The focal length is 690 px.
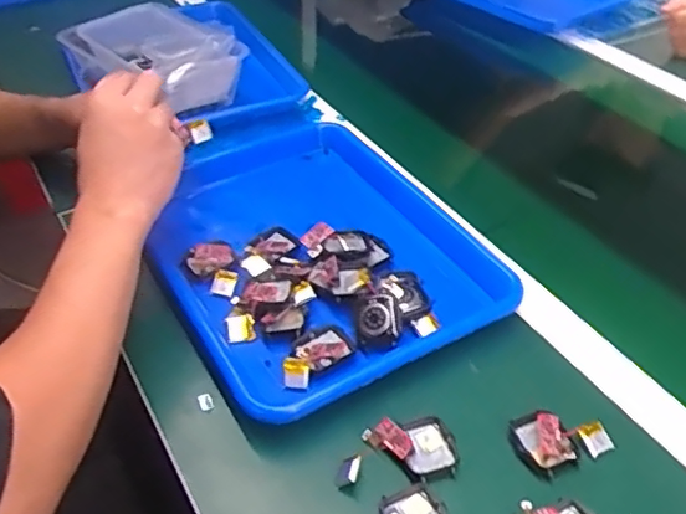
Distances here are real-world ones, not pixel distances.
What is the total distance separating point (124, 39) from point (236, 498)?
2.219 ft

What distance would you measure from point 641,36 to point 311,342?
77.3 centimetres

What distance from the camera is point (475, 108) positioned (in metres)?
2.100

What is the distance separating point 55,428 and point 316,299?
0.228 metres

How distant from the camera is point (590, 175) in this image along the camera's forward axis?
1.462 m

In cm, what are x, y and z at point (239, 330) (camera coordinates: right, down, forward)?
(-8.2, 5.8, 55.0)

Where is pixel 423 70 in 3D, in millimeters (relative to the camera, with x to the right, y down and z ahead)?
(225, -524, 1934)

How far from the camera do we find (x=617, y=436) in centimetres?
48.0

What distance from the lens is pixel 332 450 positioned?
0.481 meters

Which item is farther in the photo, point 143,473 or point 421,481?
point 143,473

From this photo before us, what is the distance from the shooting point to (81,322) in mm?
451

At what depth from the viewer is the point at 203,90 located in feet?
2.599

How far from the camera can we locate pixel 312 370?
20.33 inches

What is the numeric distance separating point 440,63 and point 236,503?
65.50 inches

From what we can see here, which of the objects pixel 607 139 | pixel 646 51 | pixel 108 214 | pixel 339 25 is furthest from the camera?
pixel 339 25

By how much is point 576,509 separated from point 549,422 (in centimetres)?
7.0

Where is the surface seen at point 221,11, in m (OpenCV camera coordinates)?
(-0.170, -0.345, 0.979)

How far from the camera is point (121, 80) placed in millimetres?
535

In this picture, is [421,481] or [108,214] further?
[108,214]

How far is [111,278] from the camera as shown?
488 millimetres

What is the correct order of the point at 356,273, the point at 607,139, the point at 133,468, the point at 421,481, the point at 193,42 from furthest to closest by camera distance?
the point at 607,139 → the point at 193,42 → the point at 133,468 → the point at 356,273 → the point at 421,481

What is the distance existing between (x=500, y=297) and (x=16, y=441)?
1.159 feet

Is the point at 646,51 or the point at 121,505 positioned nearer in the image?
the point at 121,505
